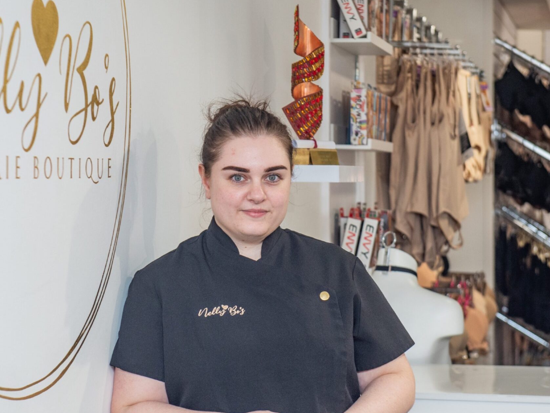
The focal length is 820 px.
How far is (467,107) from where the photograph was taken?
16.7 feet

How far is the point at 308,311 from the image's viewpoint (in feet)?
5.18

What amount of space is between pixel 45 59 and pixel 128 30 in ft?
1.20

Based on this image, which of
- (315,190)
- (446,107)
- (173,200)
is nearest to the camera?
(173,200)

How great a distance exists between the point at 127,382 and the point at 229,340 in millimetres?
211

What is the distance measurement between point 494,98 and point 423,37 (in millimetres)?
1585

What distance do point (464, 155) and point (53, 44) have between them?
401cm

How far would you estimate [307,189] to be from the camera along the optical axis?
328cm

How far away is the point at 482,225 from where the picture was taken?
19.3ft

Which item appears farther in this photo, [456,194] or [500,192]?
[500,192]

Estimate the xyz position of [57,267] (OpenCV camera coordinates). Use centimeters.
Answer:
(-35, 10, 133)

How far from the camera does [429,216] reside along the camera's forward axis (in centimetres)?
485

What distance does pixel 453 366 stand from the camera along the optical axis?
265 cm

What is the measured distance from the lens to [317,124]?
2.61m

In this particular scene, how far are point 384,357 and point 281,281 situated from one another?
0.29 meters

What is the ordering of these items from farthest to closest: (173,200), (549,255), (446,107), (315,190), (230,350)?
1. (549,255)
2. (446,107)
3. (315,190)
4. (173,200)
5. (230,350)

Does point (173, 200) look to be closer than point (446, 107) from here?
Yes

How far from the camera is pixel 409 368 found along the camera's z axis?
69.5 inches

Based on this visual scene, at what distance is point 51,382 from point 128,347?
0.22m

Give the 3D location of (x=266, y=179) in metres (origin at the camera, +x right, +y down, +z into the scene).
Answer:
(-0.02, -0.05, 1.62)

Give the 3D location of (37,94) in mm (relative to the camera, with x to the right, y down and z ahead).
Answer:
(-368, -172, 1267)

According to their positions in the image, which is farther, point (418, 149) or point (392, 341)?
point (418, 149)

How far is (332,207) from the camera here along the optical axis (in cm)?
372
